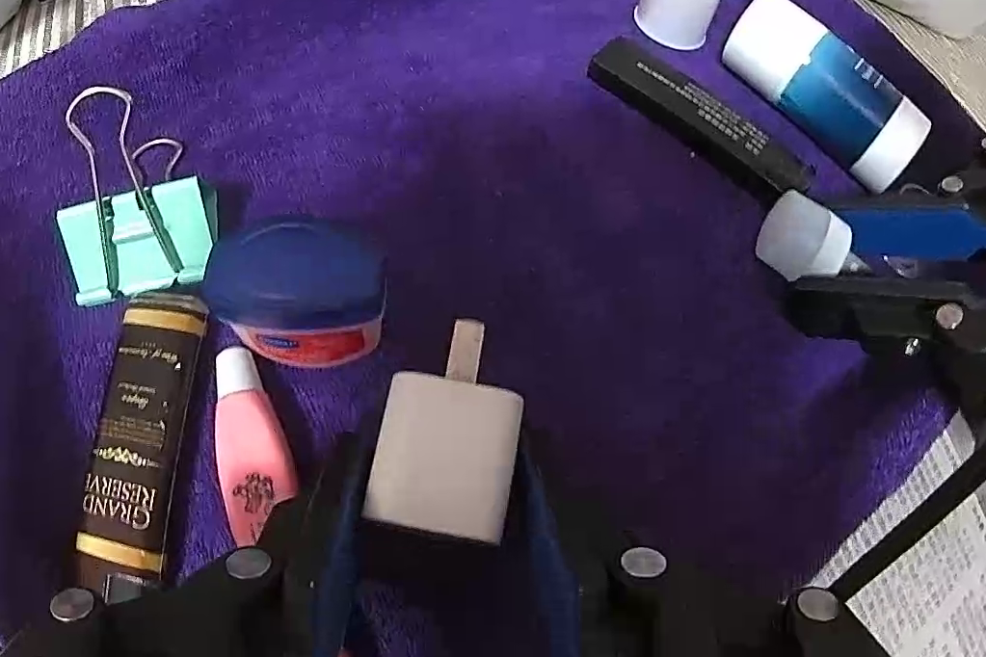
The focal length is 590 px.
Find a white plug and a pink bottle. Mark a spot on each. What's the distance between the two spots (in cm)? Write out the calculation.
White plug: at (444, 456), depth ~ 10.3 cm
Pink bottle: at (257, 473), depth ~ 11.4 cm
Difference in the image plane ~ 3.9 cm
Depth difference = 11.4 - 10.3 = 1.1 cm
Straight-line distance = sqrt(difference in the image plane**2 + depth difference**2) = sqrt(3.9**2 + 1.1**2) = 4.1 cm
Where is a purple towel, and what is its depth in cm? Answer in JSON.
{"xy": [396, 82], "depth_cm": 17.7}
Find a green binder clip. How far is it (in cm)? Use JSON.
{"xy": [134, 243], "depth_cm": 13.4}
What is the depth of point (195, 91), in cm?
16.4
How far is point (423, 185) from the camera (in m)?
0.160
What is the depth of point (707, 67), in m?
0.190
